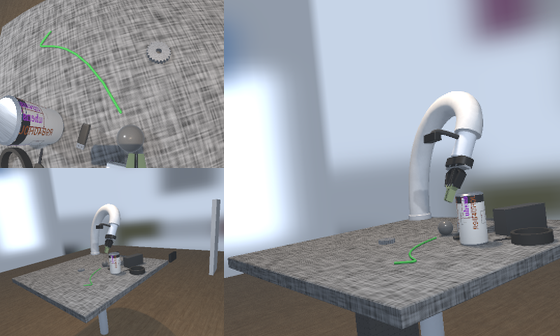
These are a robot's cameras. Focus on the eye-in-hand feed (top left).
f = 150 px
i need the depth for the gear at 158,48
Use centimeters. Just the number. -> 27.9
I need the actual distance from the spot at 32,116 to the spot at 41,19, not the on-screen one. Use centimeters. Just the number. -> 31.8
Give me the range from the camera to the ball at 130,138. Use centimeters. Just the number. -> 20.4
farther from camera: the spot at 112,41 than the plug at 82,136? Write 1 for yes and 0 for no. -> 1
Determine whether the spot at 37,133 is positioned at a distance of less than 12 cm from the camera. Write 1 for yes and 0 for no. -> 0
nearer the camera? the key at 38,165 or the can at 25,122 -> can
